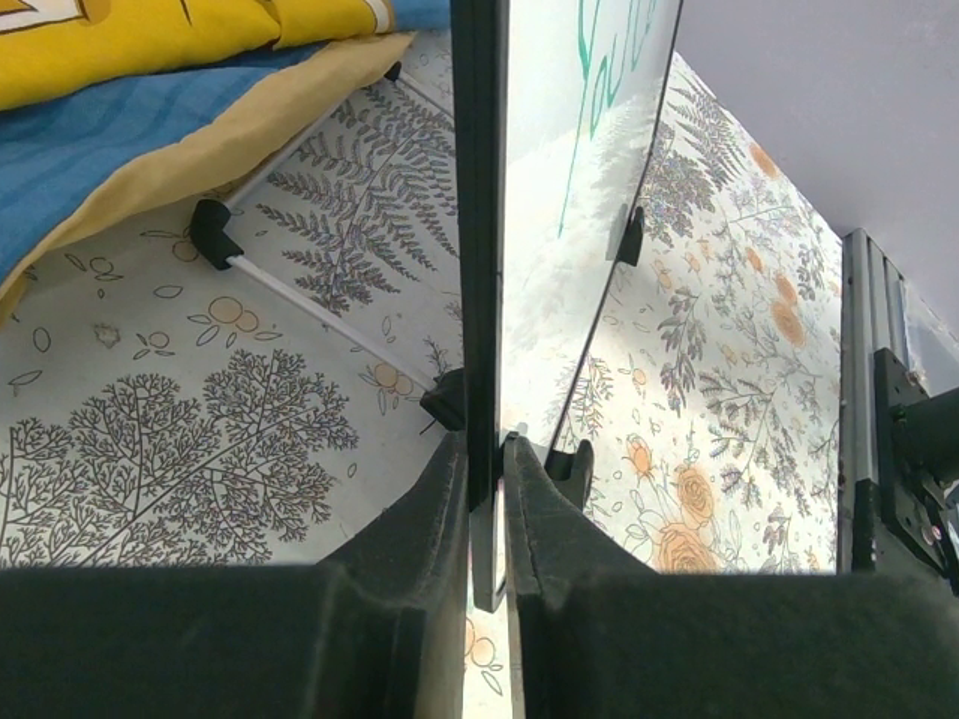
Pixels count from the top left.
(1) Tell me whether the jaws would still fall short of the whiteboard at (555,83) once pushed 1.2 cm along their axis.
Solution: Yes
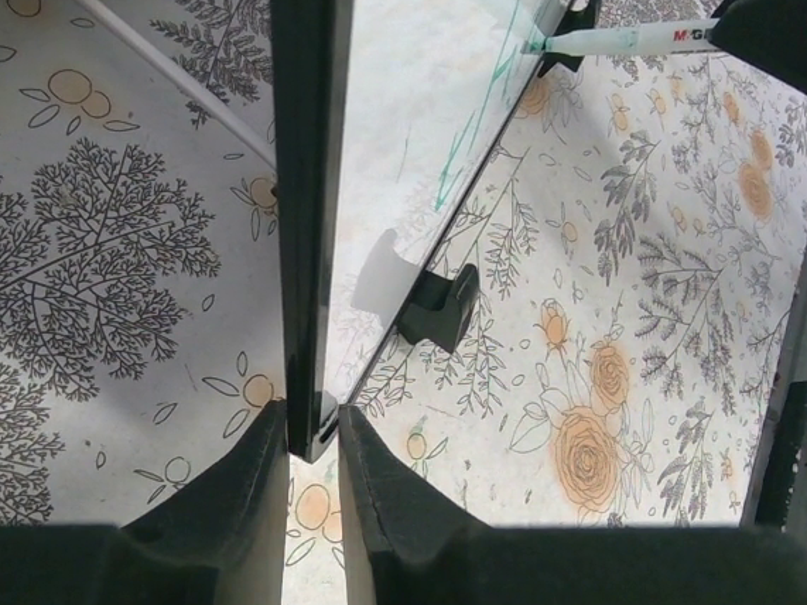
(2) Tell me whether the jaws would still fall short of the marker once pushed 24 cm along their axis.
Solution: No
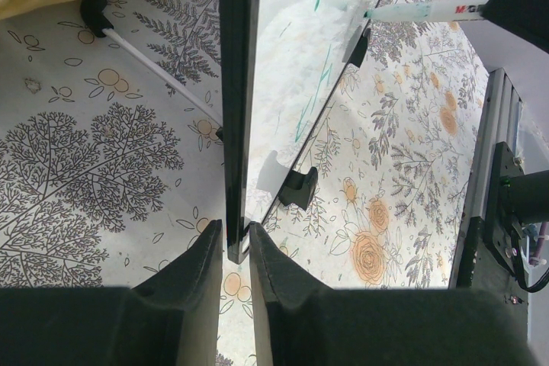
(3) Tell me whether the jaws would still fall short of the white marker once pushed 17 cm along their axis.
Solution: No
